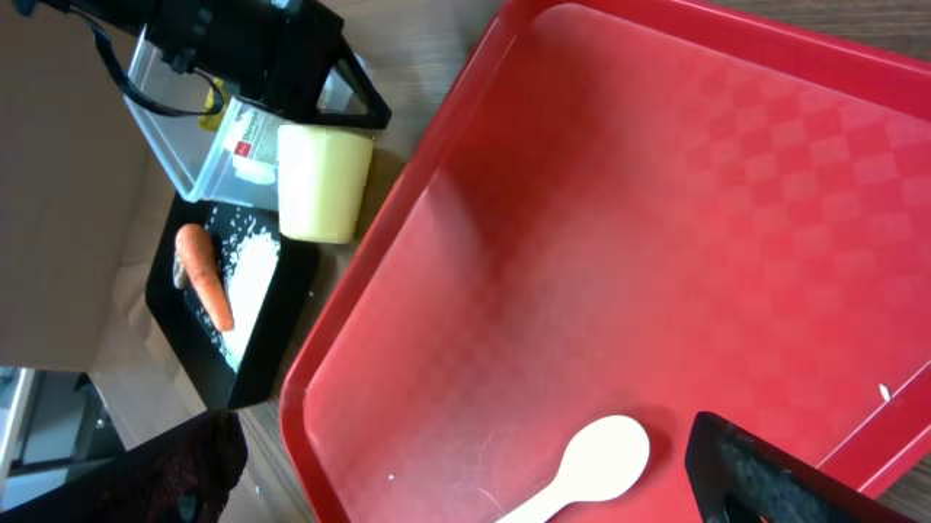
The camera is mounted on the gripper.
1. How much further along its pointing direction must the tool tip go to reach the level of the red serving tray seen at <645, 254>? In millimeters, please. No need to be exact. Reply in plain English.
In the gripper's forward direction, the gap from the tips to the red serving tray seen at <645, 254> measures 149 mm.
2. What is the depth gap between the gripper fingertips and the black tray seen at <269, 336>, along the approach direction only? In millimeters, please. No need to be exact. Reply in plain English.
To be level with the black tray seen at <269, 336>, the gripper must still advance 277 mm.
3. How far sideways must you move the gripper to be aligned with the red serving tray seen at <645, 254>? In millimeters, please. No need to be exact. Reply in plain English.
The left-right offset of the red serving tray seen at <645, 254> with respect to the end effector is 93 mm to the right.
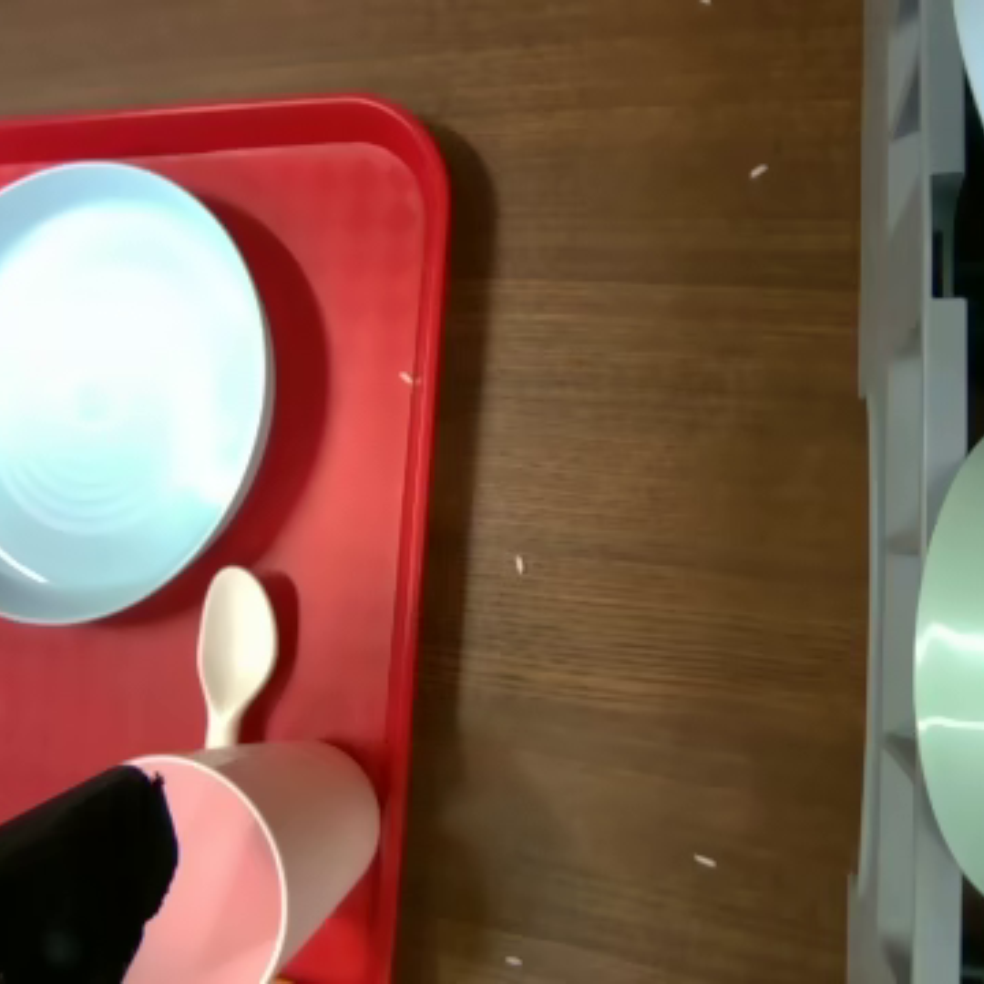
4. How much further along its pointing direction must the tool tip go to reach the level of the pink cup? In millimeters, please. No need to be exact. Reply in plain English.
In the gripper's forward direction, the gap from the tips to the pink cup measures 119 mm.
5. What is the depth gap between the gripper fingertips and the pale blue plate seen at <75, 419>, along the approach direction only? In millimeters, please. No need to be exact. Reply in plain English.
To be level with the pale blue plate, the gripper must still advance 273 mm.
6. How far sideways must you move the gripper to be aligned with the pink cup? In millimeters, please. No need to be exact. Reply in plain English.
The left-right offset of the pink cup with respect to the end effector is 88 mm to the left.
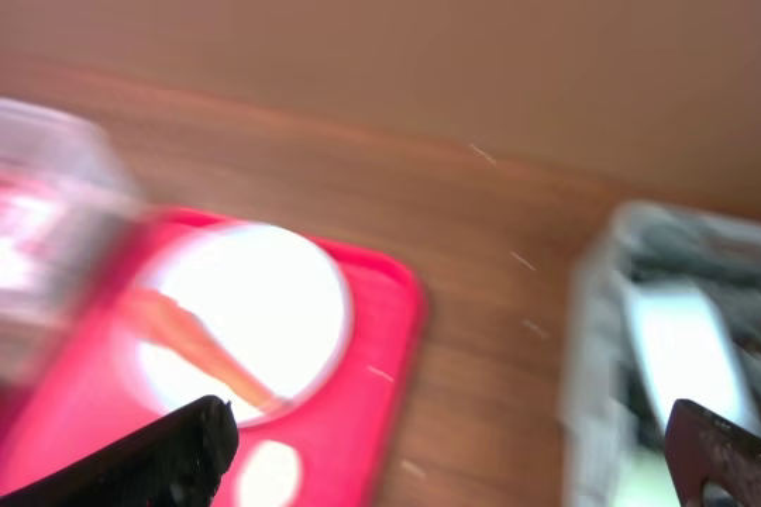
7. How much further along its pointing direction must the tool tip go to reach the level of the red serving tray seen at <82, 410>? In millimeters, please. No need to be exact. Reply in plain English.
In the gripper's forward direction, the gap from the tips to the red serving tray measures 213 mm.
8. What is the depth gap between the gripper fingertips and the carrot, along the approach direction only? In millimeters, please. No need to be exact. Reply in plain English.
To be level with the carrot, the gripper must still advance 240 mm.
9. How far sideways must you move the gripper to be aligned with the carrot? In millimeters, please. No need to be exact. Reply in plain English.
The left-right offset of the carrot with respect to the end effector is 226 mm to the left.
